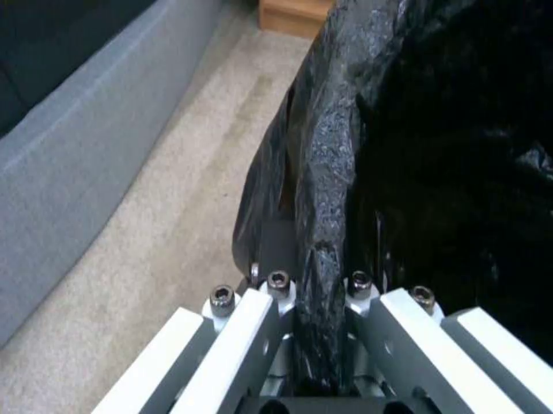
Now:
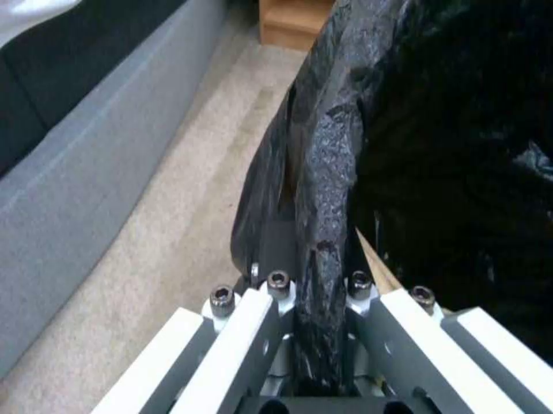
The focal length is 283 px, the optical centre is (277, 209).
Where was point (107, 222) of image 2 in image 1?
[95, 209]
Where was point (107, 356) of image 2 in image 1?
[92, 350]
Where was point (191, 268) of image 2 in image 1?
[183, 259]
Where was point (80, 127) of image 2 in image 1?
[64, 107]
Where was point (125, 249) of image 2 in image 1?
[114, 238]
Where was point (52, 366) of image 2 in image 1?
[33, 360]
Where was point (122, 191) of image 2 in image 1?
[111, 177]
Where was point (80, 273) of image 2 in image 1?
[65, 263]
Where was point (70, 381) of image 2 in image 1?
[52, 377]
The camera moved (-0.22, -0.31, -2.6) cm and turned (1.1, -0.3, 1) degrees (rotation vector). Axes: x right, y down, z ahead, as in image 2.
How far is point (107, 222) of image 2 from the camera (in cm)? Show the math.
In image 1: (95, 209)
Lens distortion: small
Corrected for the turn = (95, 209) rotated by (-1.1, 0.3, -1) degrees = (97, 218)
Parallax in x = 97 - 107 = -10 px
Pixels from centre = 97 - 277 = -180 px
Depth = (focal length × move right - pixels from centre × move ahead) / parallax = (283 × (-0.22) - (-180) × (-2.6)) / (-10) = (-62.26 - 468) / (-10) = -530.26 / (-10) = 53.0 cm
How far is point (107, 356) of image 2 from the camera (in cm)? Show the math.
In image 1: (92, 350)
Lens distortion: small, but non-square pixels can throw off triangulation
Estimated depth ≈ 44.9 cm
